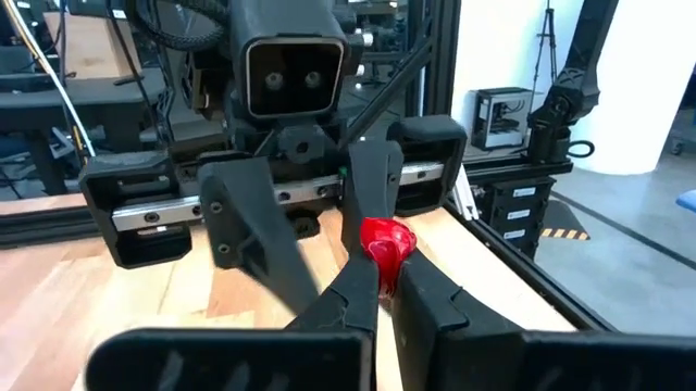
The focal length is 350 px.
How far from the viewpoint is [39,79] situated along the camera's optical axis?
0.724m

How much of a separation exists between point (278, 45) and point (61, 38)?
0.864 metres

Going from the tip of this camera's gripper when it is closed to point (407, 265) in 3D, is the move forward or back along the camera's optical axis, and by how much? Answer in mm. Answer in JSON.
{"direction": "back", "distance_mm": 23}

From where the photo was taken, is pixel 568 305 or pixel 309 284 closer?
pixel 309 284

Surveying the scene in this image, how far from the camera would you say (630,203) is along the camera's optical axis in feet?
7.314

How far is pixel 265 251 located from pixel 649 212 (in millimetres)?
2716

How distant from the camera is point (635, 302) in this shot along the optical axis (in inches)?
57.64

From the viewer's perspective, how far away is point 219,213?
5.87 inches

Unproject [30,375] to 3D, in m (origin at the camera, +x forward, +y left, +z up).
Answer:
(0.282, 0.258, -0.142)

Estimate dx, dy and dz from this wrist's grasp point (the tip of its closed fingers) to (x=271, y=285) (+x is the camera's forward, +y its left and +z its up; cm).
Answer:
(2.8, 4.1, -1.4)

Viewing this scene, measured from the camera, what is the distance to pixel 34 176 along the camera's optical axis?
2.171 metres

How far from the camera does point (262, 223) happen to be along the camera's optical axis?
14.2 cm

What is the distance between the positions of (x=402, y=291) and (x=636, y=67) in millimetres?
3131

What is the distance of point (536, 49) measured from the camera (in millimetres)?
3231

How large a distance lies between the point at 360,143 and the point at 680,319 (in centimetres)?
183.5

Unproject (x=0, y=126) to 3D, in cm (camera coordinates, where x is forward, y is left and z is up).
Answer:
(69.2, 69.4, 14.5)

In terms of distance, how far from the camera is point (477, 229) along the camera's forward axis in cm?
47.1

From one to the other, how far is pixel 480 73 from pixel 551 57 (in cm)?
69.9

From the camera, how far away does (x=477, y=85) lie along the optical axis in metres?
3.233

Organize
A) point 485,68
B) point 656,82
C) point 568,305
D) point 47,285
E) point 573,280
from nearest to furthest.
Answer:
point 568,305, point 47,285, point 573,280, point 656,82, point 485,68

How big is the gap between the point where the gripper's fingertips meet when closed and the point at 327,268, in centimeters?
30.2

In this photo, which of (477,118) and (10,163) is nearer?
(10,163)

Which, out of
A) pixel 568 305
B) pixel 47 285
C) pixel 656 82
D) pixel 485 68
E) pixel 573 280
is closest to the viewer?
pixel 568 305

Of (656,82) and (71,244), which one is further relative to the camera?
(656,82)

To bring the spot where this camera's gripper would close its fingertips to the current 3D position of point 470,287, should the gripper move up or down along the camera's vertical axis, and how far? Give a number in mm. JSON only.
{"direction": "down", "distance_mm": 74}

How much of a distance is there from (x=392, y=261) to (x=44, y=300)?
1.429 feet

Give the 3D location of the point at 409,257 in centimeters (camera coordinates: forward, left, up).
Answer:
(9.2, -1.5, -1.5)
